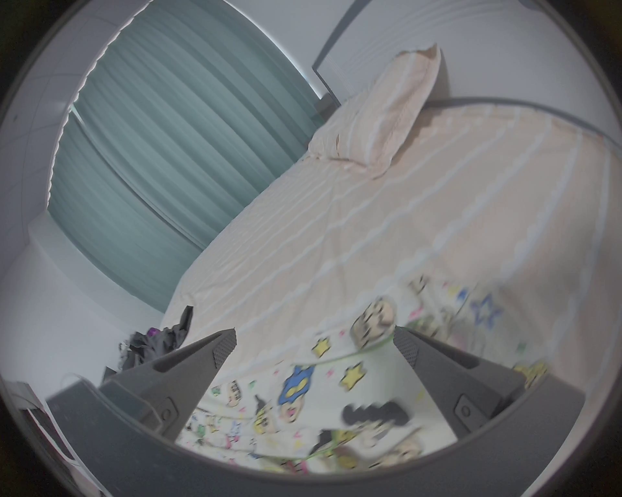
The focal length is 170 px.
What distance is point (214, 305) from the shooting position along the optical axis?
44.0cm

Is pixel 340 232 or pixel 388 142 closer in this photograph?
pixel 340 232

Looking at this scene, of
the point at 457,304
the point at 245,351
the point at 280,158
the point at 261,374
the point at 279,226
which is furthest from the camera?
the point at 280,158

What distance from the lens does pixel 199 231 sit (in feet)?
4.806

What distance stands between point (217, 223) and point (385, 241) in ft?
5.303

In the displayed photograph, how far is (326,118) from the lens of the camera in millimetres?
1147

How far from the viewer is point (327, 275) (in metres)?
0.242

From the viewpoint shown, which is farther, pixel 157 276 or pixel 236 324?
pixel 157 276

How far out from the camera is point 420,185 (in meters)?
0.235

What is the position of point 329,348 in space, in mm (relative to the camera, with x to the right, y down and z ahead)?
(20, 108, 163)

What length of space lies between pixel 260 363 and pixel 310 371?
0.098 metres

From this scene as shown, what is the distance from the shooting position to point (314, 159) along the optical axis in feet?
2.446

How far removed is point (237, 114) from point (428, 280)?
5.167 feet

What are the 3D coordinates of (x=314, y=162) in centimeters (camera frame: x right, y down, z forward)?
(1.6, -38.6, 69.8)

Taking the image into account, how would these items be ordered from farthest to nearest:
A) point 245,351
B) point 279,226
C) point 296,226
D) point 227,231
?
point 227,231 → point 279,226 → point 296,226 → point 245,351

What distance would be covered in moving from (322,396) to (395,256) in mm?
174

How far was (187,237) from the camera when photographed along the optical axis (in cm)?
145.6

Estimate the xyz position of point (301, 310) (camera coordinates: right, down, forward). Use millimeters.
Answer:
(-14, 88, 232)

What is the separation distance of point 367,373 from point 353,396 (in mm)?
25

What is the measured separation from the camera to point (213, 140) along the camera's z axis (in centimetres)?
109.6

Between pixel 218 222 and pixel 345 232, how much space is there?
60.59 inches

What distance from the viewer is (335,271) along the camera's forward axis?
23.7cm

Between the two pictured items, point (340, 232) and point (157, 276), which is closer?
point (340, 232)
